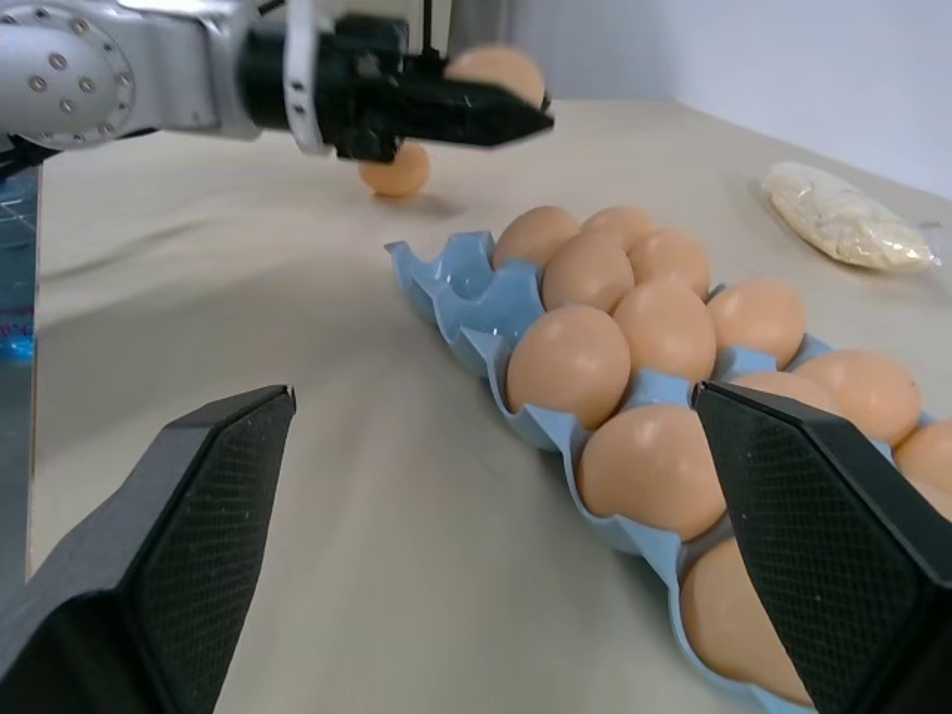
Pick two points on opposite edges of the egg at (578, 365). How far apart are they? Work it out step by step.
Actual size ≈ 4.0 cm
Edge pixels: (513, 350), (629, 377)
Apparent size = sqrt((629 - 513)^2 + (377 - 350)^2) = 119 px
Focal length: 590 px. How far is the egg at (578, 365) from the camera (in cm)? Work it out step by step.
Depth = focal length * actual size / apparent size = 590 * 4.0 / 119 = 19.8 cm
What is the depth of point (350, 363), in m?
0.25
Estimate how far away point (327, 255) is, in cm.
33.3
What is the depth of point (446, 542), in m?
0.18
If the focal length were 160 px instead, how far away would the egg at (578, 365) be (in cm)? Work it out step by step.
Depth = focal length * actual size / apparent size = 160 * 4.0 / 119 = 5.4 cm
